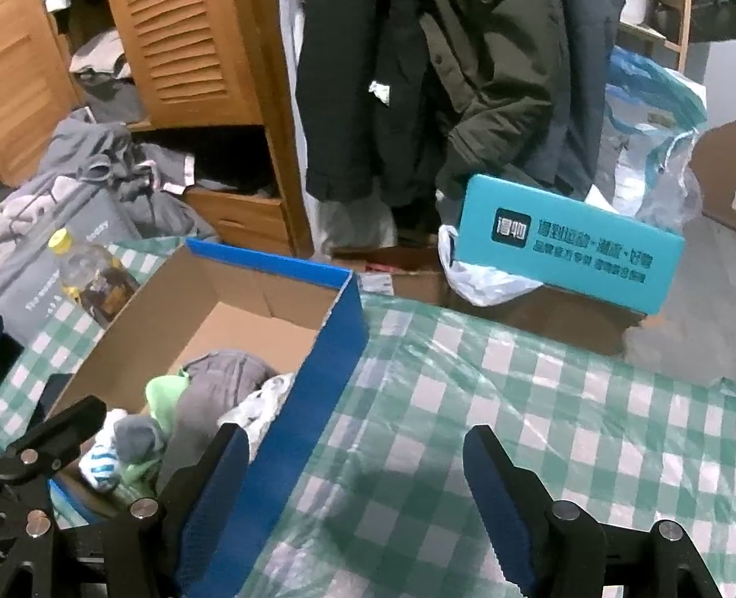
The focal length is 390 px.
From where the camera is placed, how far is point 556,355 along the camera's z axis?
39.1 centimetres

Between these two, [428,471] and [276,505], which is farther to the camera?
[428,471]

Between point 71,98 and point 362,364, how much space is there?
4.114ft

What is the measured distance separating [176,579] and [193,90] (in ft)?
2.99

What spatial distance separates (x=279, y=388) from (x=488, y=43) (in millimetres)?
498

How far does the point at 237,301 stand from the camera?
0.47m

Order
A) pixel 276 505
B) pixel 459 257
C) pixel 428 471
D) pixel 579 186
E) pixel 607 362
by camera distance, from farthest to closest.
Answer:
pixel 459 257 → pixel 579 186 → pixel 607 362 → pixel 428 471 → pixel 276 505

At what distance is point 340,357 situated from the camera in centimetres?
35.8

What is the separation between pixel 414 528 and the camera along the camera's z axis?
0.980 ft

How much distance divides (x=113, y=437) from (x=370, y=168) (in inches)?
21.64

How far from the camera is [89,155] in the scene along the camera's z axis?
726 millimetres

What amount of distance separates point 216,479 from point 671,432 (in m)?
0.46

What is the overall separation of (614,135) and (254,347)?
56.1 centimetres

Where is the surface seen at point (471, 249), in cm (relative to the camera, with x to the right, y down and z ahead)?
(15.1, -7.5, 55.9)

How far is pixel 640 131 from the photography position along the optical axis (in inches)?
15.79

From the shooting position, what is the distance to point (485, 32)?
44.0 cm

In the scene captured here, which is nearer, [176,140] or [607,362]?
[607,362]

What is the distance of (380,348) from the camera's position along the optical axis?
0.41 metres

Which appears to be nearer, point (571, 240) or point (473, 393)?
point (473, 393)

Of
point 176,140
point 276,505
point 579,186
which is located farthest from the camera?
point 176,140

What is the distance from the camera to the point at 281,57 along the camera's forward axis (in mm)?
689

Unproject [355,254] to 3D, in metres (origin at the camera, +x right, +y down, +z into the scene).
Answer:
(-0.030, -0.106, 0.928)

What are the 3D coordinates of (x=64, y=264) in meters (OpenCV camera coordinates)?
(-0.352, -0.049, 0.354)
